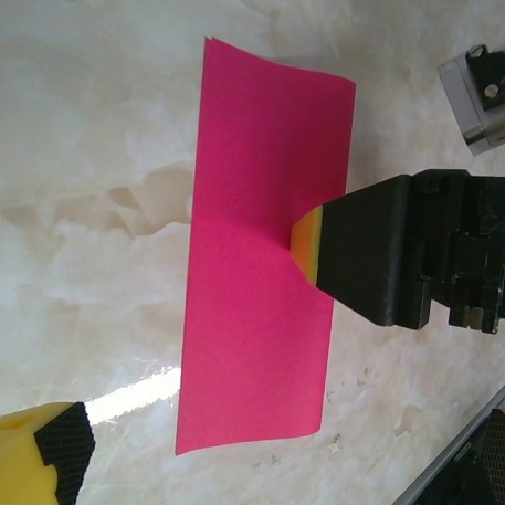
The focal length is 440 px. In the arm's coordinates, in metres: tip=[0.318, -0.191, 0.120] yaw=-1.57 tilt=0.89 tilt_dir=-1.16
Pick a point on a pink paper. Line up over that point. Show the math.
Pink paper: pixel (275, 121)
Spot straight below the gripper: (77, 333)
Error right in the image ≈ 0.103 m
Error up in the image ≈ 0.091 m
Image right, in the arm's axes = (cos(yaw), sin(yaw)) = (cos(-1.57), sin(-1.57)) = (0.001, -1.000)
Image up, in the arm's axes = (-sin(yaw), cos(yaw)) = (1.000, 0.001)
Move = error right · image right + error up · image up = 0.103 · (0.001, -1.000) + 0.091 · (1.000, 0.001) = (0.091, -0.103) m
Target = tip + move = (0.318, -0.191) + (0.091, -0.103) = (0.409, -0.294) m
Length of the move = √(0.091² + (-0.103)²) = 0.137 m
Lined up to begin with (within 0.02 m)? 0.137 ≥ 0.02, so no
